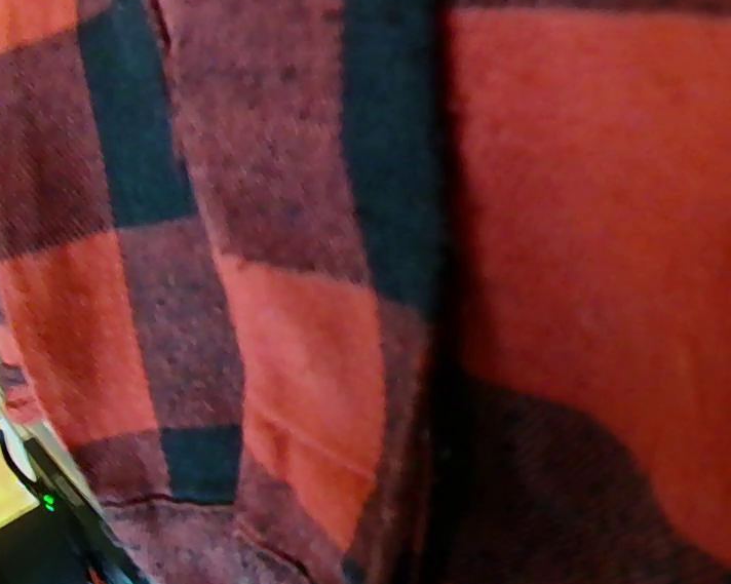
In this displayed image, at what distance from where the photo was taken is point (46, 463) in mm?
375

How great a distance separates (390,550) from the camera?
0.264 ft

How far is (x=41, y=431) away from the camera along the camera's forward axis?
15.41 inches

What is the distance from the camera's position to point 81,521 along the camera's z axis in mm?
353

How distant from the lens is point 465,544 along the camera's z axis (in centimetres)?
7.8

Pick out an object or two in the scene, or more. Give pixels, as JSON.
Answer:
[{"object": "shirt", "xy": [667, 238]}]

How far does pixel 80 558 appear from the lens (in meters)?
0.362

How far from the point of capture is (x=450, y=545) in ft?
0.262
